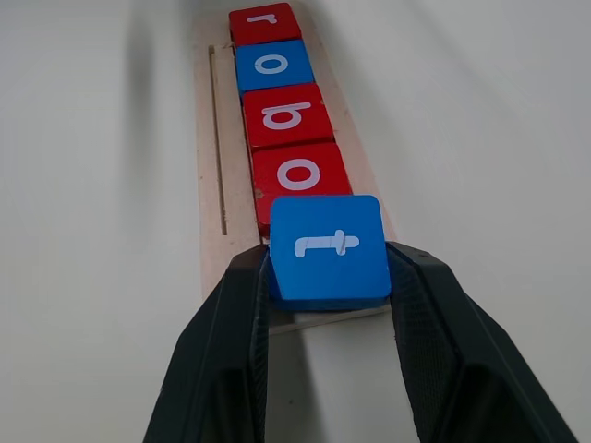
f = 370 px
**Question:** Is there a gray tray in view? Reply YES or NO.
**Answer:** NO

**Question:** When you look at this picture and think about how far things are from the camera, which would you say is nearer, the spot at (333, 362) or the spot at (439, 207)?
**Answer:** The spot at (333, 362), by the look of it.

